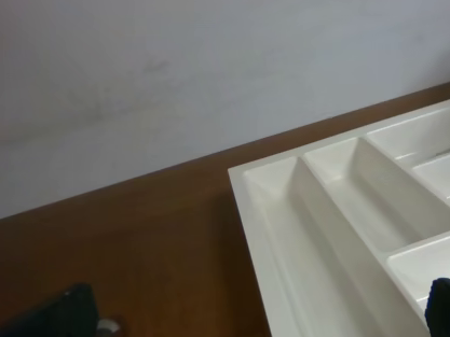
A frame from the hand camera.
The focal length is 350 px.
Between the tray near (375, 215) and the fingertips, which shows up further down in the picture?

the fingertips

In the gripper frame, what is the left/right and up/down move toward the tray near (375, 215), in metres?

0.119 metres to the right, 0.134 metres down

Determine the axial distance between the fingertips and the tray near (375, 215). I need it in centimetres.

about 25.1 centimetres

